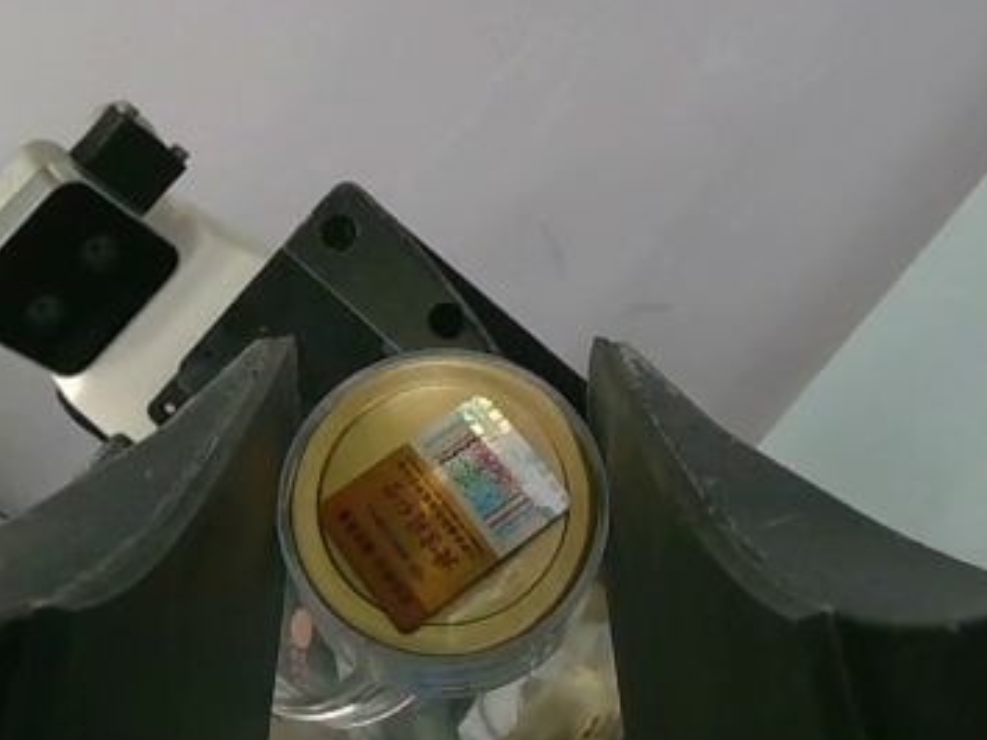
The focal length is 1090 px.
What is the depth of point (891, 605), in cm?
6.3
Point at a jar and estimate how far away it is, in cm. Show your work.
Location: (532, 624)
Opposite edges: (287, 578), (596, 578)
Span in the image = 596 − 287 = 309 px
True span ≈ 3.6 cm
Distance = focal length × true span / span in the image = 1090 × 3.6 / 309 = 12.7 cm
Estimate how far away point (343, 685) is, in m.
0.170
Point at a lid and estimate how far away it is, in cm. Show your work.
Location: (401, 396)
Opposite edges: (425, 356), (460, 657)
Span in the image = √((460 − 425)² + (657 − 356)²) = 303 px
True span ≈ 3.6 cm
Distance = focal length × true span / span in the image = 1090 × 3.6 / 303 = 13.0 cm
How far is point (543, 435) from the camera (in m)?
0.132
